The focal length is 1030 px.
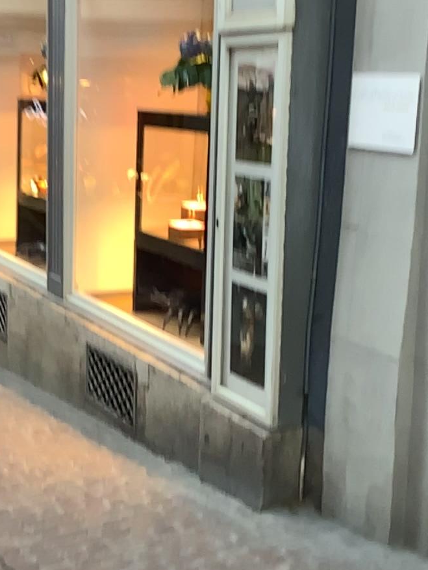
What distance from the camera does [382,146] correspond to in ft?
12.2

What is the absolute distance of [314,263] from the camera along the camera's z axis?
165 inches

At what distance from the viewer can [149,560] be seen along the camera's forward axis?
3.79 m

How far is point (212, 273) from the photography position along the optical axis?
4538 mm

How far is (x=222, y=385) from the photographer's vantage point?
455 centimetres

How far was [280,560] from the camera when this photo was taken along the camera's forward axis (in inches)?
146

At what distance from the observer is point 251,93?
168 inches
